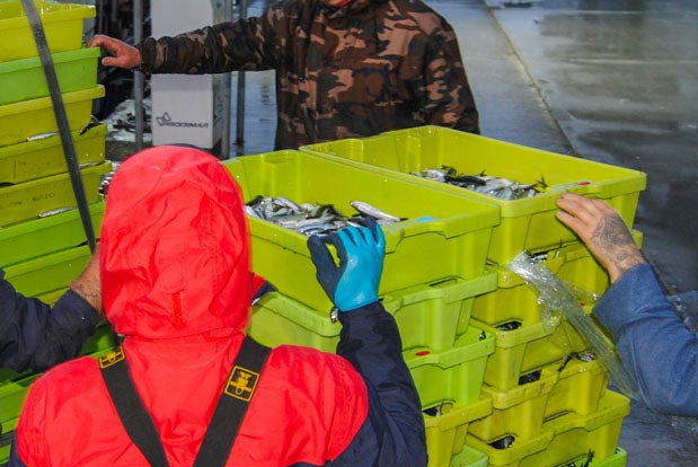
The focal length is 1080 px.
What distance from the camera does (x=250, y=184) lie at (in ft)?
11.7

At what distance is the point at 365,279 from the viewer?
2510 mm

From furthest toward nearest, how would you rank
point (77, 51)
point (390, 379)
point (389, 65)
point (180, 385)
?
point (389, 65) > point (77, 51) > point (390, 379) > point (180, 385)

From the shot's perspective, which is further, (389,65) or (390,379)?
(389,65)

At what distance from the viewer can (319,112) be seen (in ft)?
16.5

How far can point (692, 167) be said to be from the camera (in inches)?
378

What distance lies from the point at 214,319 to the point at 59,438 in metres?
0.38

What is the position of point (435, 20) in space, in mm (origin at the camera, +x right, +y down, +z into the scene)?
(381, -958, 4960)

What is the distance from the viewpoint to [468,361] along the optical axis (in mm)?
2889

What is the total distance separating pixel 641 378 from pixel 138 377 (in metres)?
1.11

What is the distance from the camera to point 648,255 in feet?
24.6

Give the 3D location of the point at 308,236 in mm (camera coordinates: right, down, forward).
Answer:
(-103, 7, 2684)

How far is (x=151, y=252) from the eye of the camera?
2033mm

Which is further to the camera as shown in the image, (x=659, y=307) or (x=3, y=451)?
(x=3, y=451)

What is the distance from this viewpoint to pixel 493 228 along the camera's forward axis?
9.81 ft

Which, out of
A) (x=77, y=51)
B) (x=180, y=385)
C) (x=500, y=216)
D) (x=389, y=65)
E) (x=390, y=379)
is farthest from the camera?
(x=389, y=65)

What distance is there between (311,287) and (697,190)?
268 inches

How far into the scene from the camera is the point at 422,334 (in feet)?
9.39

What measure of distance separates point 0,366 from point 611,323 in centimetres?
152

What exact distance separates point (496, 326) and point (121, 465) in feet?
4.28

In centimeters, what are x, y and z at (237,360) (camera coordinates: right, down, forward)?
(-22, 25, 213)

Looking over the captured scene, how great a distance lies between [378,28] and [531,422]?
7.51 feet
